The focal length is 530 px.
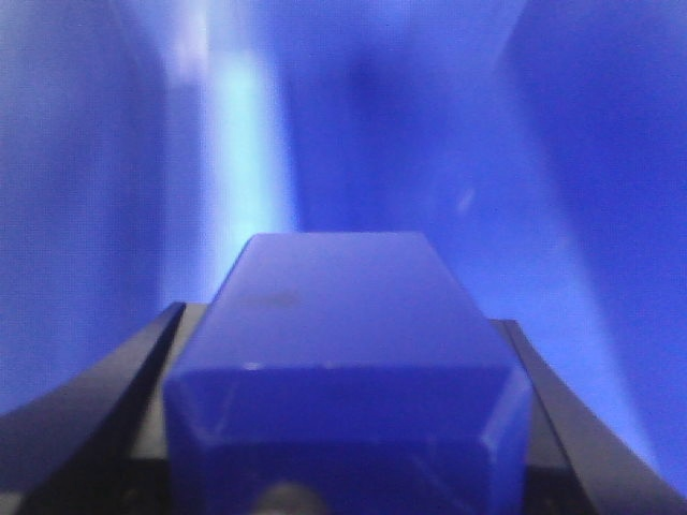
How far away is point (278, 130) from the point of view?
0.396 metres

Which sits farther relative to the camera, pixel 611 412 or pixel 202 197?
pixel 202 197

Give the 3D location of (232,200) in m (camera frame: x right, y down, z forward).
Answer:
(-0.068, -0.023, 0.368)

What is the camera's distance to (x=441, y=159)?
0.394 meters

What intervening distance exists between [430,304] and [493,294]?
0.926 feet

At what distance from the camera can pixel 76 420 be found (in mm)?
71

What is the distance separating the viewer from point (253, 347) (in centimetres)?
7.0

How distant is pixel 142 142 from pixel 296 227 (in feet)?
0.426

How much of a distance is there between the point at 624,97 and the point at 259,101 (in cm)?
24.6

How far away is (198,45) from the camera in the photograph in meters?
0.398

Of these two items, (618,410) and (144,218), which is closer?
(618,410)

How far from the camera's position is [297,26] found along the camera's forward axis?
1.291ft

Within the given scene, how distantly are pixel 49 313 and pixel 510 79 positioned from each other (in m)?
0.367

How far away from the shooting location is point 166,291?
33.4 centimetres

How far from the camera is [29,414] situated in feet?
0.236

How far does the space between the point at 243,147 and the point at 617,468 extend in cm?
34.8

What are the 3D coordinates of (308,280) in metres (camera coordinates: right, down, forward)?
(-0.004, 0.008, 0.091)

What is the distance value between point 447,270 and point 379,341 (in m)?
0.028

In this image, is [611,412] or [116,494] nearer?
[116,494]

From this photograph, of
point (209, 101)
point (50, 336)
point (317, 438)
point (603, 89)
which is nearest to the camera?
point (317, 438)

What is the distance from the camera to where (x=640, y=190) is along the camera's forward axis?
301mm

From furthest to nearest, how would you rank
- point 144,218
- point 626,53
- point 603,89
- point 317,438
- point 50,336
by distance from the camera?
point 144,218
point 603,89
point 626,53
point 50,336
point 317,438

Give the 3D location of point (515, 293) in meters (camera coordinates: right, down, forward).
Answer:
(0.122, 0.040, 0.350)
